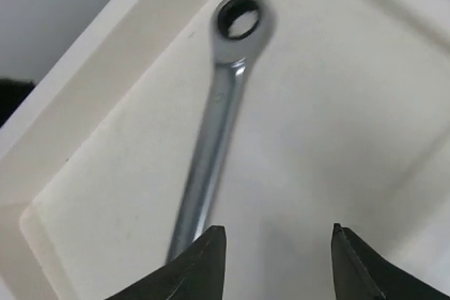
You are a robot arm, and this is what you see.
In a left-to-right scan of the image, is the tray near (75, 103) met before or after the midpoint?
Before.
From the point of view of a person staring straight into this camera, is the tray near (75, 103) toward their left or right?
Right.
